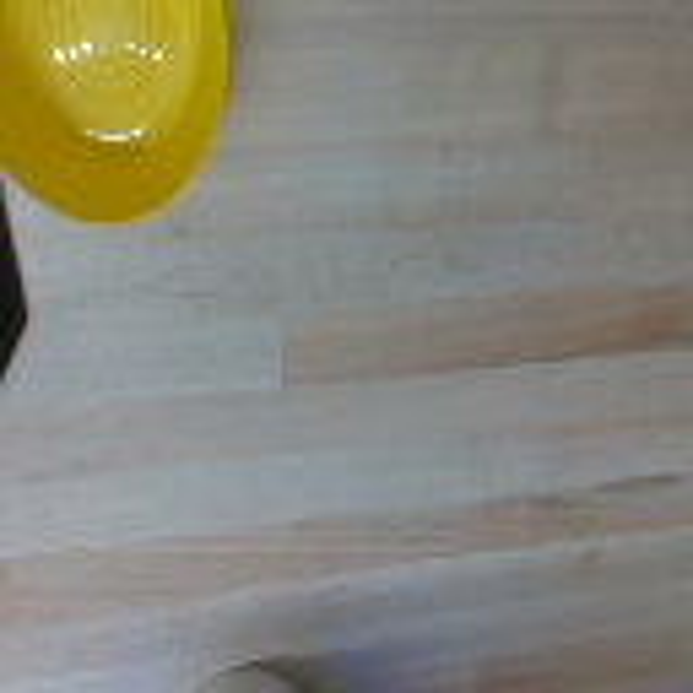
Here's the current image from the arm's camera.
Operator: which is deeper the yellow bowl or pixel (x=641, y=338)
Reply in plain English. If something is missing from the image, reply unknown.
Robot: Pixel (x=641, y=338) is the more distant one.
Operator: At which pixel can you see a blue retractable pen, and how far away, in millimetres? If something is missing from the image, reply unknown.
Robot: unknown
